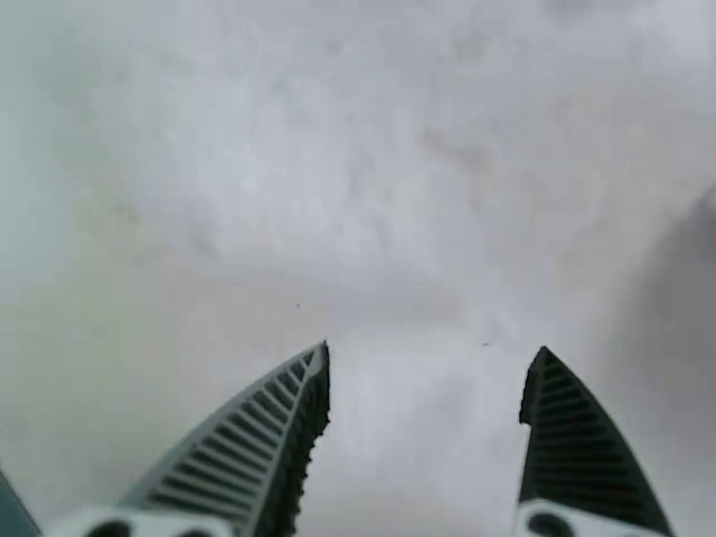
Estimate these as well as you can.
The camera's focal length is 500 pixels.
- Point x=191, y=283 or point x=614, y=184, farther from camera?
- Point x=191, y=283
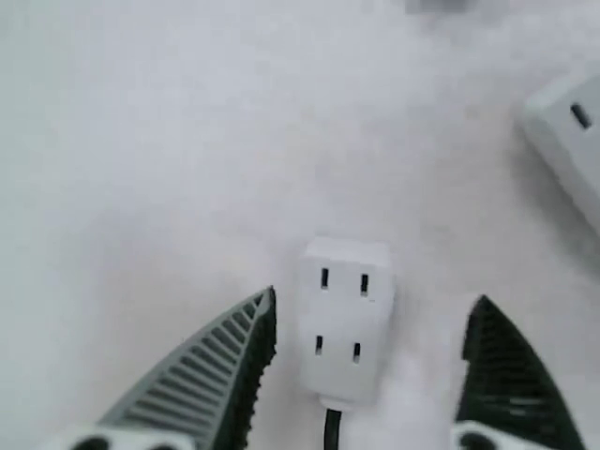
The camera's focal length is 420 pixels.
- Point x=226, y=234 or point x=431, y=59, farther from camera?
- Point x=226, y=234
